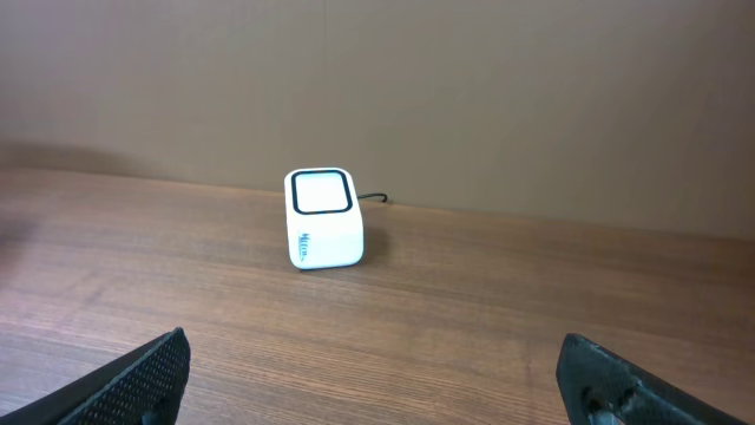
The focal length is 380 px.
1. Jaw opening for the white barcode scanner at (323, 214)? I need it in cm. Answer in JSON.
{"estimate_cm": 8.9}
2. If I'm looking through this camera, how far away is the white barcode scanner at (323, 214)? I need it in cm. Answer in JSON.
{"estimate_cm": 46.5}
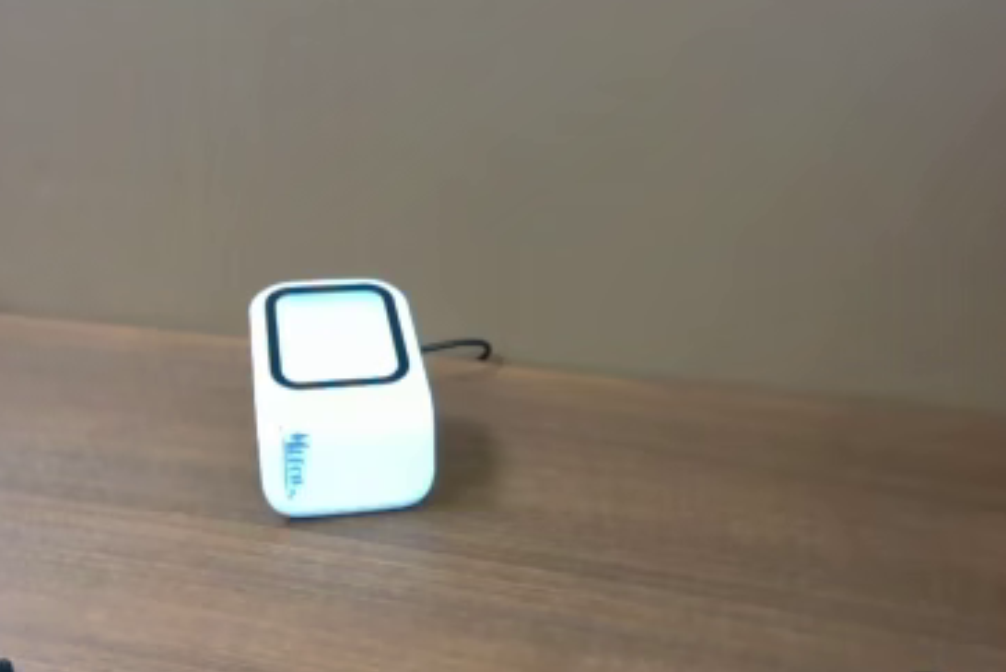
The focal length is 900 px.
3. If I'm looking through this camera, how far away is the white barcode scanner at (341, 388)? I need it in cm. Answer in JSON.
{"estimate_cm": 46.4}
